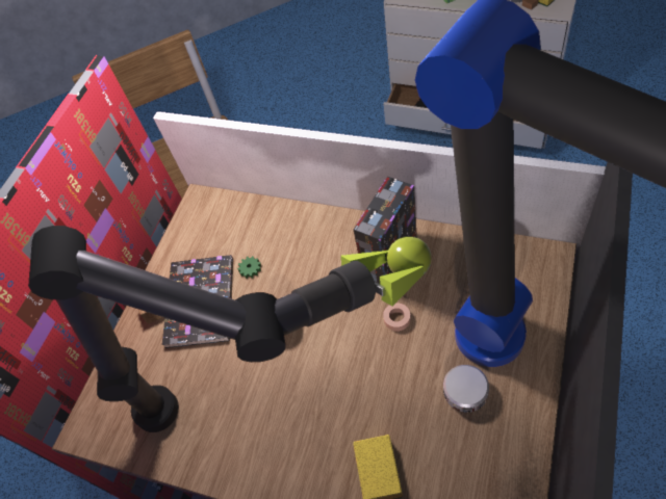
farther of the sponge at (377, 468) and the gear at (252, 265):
The gear.
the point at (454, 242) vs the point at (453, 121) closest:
The point at (453, 121).
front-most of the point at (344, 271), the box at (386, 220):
The point at (344, 271).
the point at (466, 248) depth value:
3.3 feet.
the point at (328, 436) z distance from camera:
4.0 feet.
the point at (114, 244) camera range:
4.8 feet.
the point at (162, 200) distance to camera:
5.3 feet.
